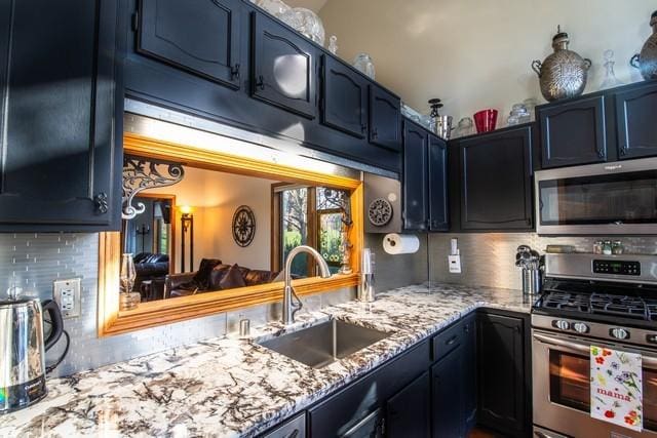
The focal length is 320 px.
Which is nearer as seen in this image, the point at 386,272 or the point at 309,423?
the point at 309,423

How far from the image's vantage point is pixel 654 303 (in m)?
1.87

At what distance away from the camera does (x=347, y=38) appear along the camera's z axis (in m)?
3.53

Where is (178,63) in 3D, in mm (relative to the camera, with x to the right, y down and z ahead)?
(-496, -515, 1045)

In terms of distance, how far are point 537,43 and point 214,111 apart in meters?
2.75

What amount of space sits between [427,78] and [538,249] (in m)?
1.85

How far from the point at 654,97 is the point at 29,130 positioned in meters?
2.87

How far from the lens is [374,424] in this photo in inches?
48.4

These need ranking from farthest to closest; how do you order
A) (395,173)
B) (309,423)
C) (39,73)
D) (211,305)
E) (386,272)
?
(386,272) > (395,173) > (211,305) > (309,423) > (39,73)

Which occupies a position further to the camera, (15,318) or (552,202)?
(552,202)

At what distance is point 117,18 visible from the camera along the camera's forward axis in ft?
3.01

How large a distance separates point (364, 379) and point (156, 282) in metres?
1.38

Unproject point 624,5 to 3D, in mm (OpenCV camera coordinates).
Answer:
(2104, -1517, 2250)

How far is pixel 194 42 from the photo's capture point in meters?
1.09

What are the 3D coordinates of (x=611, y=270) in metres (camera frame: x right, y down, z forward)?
(1.86, 0.34, 2.09)

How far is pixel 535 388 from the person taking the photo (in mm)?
1905

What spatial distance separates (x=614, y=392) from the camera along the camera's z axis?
1.62 meters

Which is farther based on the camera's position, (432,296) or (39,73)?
(432,296)

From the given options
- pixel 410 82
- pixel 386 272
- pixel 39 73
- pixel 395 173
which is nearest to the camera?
pixel 39 73

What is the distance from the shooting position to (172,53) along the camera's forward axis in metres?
1.03

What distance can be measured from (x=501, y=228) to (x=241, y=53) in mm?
2175

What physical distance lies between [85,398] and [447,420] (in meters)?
1.73

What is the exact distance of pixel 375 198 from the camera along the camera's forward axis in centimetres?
220
